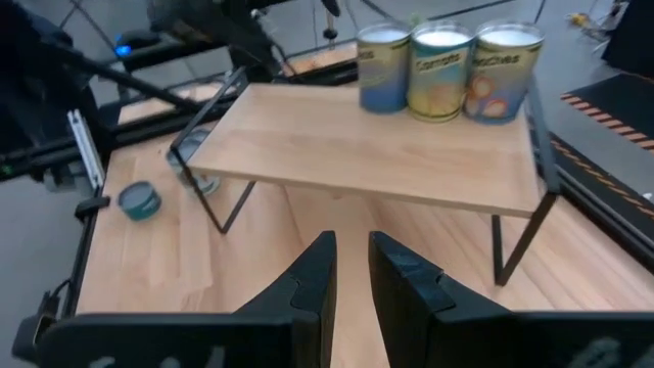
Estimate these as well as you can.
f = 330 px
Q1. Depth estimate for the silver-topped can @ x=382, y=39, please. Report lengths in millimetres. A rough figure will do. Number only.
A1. 374

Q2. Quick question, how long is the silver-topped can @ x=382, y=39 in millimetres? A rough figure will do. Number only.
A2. 107

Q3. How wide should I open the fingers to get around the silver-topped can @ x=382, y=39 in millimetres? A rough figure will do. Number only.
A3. 59

